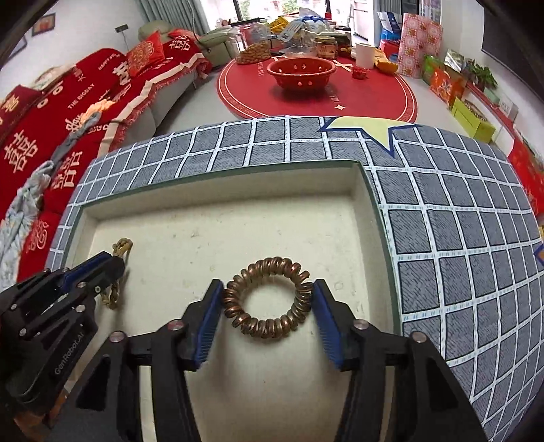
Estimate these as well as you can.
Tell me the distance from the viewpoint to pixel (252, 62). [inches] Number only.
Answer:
25.9
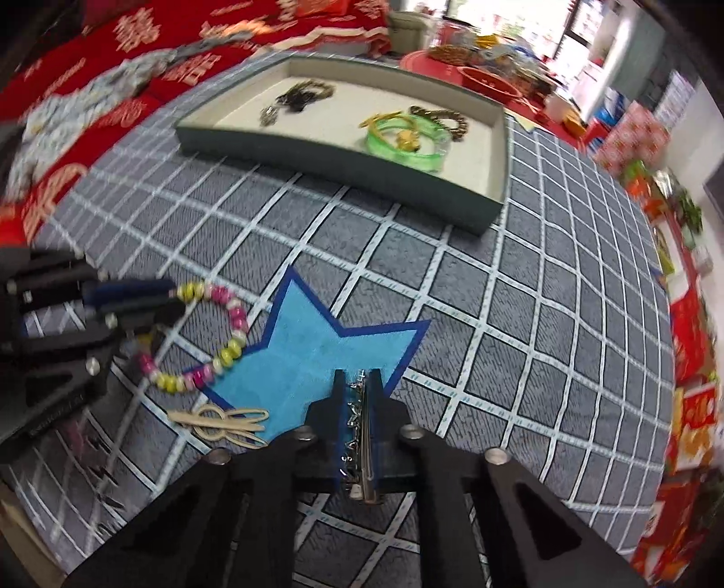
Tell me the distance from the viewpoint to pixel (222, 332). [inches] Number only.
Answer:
5.6
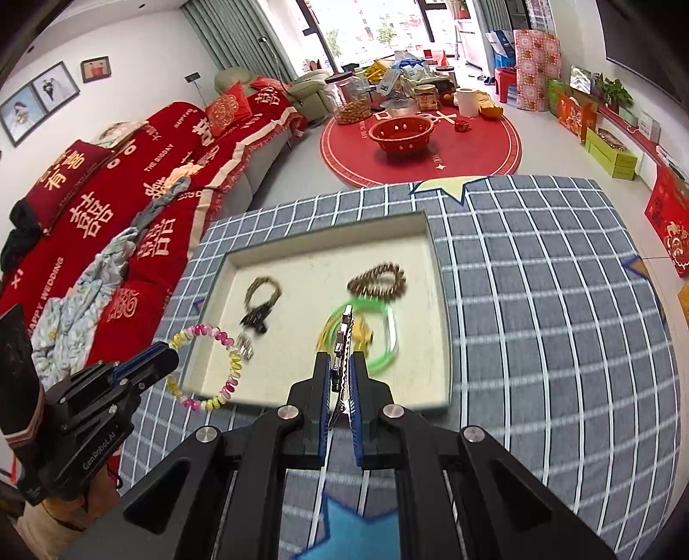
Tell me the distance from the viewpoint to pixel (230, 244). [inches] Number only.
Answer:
17.9
